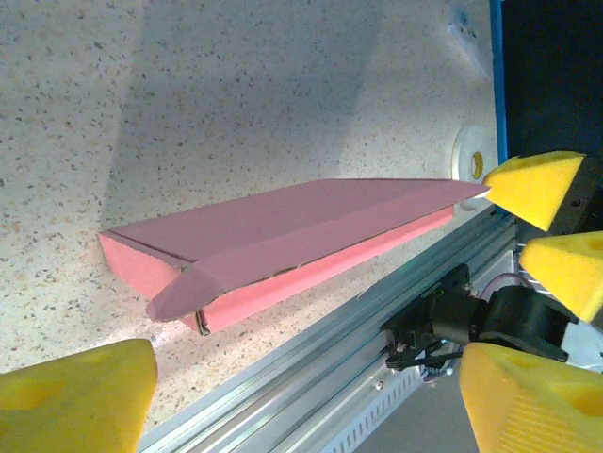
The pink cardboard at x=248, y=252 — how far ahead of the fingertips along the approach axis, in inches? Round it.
about 2 inches

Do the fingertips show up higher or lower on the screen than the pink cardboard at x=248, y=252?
lower

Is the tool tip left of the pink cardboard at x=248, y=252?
no

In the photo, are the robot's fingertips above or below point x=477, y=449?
above

